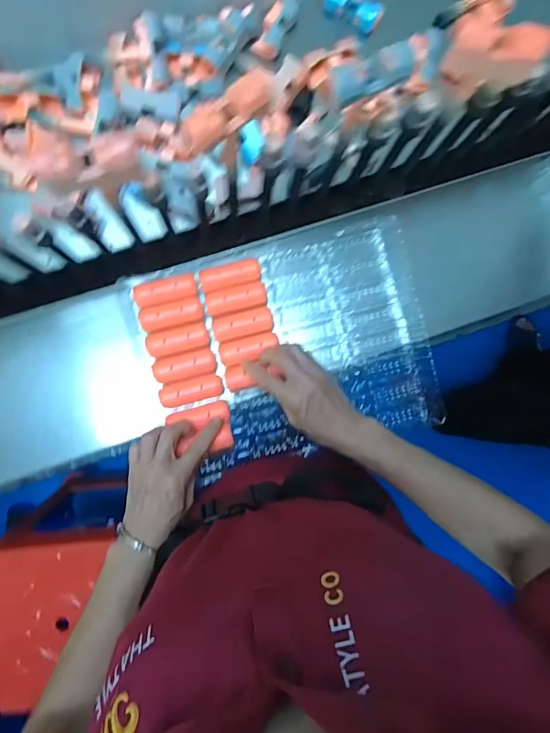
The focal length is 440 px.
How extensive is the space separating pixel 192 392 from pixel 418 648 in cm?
36.4

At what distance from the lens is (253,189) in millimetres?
489

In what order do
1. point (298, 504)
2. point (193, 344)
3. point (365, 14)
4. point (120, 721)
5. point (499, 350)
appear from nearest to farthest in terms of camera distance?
point (120, 721) < point (298, 504) < point (193, 344) < point (365, 14) < point (499, 350)

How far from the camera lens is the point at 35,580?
30.49 inches

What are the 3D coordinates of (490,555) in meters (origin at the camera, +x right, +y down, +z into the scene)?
(0.209, 0.184, 0.425)

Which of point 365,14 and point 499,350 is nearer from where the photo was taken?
point 365,14

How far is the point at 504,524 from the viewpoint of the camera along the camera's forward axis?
1.383 ft

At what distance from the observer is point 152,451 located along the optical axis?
481 millimetres

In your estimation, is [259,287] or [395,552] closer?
[395,552]

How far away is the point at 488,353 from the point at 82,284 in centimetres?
136.7

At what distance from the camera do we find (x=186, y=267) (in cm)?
54.9

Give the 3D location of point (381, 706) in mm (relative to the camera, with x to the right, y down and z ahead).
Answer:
(47, 149, 193)

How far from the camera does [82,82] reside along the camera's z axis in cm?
54.8

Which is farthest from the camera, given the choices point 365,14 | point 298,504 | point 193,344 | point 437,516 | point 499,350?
point 499,350

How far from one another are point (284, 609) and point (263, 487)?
0.20 m

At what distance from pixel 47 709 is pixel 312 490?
30.4cm

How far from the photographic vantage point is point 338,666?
0.681 ft

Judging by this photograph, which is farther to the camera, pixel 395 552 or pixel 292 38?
pixel 292 38

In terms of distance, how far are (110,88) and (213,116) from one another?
13.87 inches

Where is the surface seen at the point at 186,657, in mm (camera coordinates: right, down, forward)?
(-45, 149, 225)

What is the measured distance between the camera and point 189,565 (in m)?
0.30

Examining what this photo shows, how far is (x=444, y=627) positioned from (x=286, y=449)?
312mm

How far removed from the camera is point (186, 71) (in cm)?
57.0
